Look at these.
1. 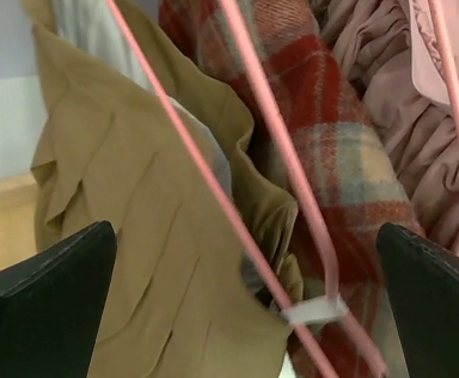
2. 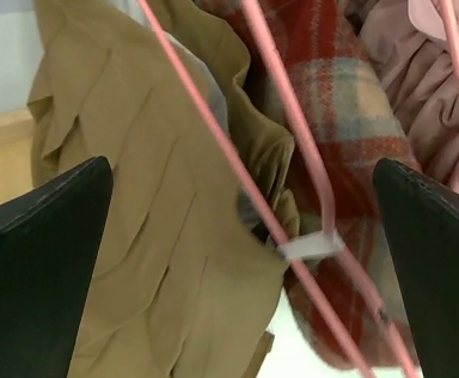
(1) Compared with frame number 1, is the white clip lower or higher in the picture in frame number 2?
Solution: higher
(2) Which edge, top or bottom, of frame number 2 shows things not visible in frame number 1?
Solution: bottom
